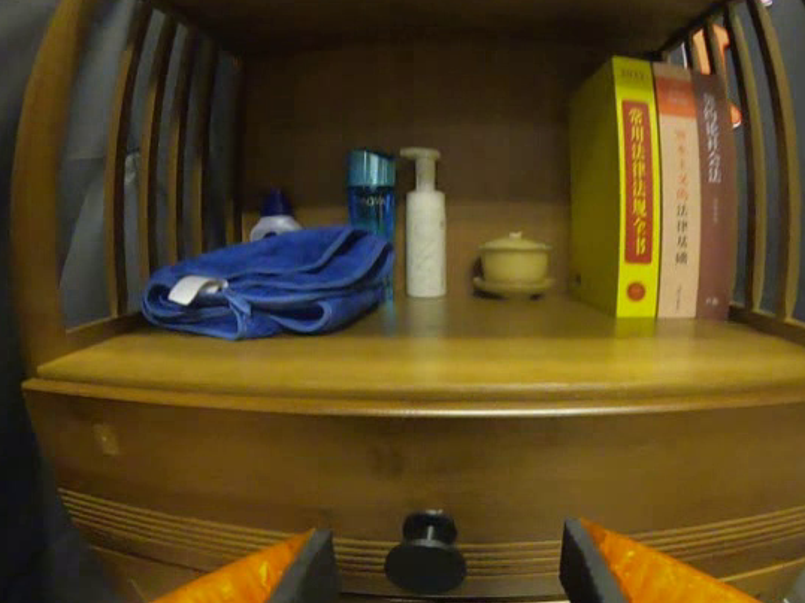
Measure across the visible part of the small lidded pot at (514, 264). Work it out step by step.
True size ~ 8.7 cm
Edges: (474, 265), (550, 265)
Apparent size = 550 - 474 = 76 px
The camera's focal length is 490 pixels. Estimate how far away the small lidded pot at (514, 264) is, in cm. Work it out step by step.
Depth = focal length * true size / apparent size = 490 * 8.7 / 76 = 56.1 cm
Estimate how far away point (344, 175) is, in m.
0.58
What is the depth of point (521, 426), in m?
0.24
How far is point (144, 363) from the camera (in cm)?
28.2
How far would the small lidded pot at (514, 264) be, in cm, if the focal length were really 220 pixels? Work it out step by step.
Depth = focal length * true size / apparent size = 220 * 8.7 / 76 = 25.2 cm
